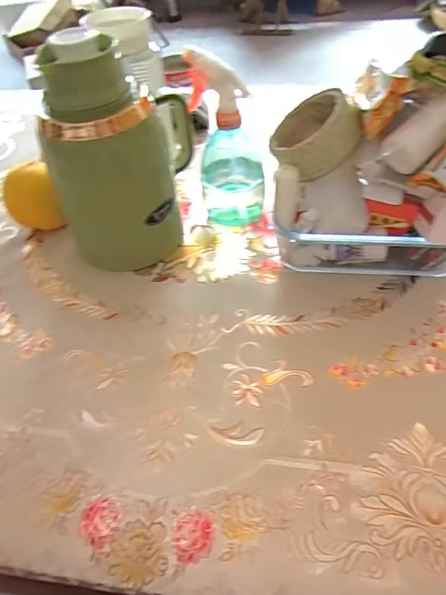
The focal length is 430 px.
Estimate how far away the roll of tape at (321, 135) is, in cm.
43.9
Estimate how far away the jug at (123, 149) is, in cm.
46.3
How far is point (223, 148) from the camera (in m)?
0.462
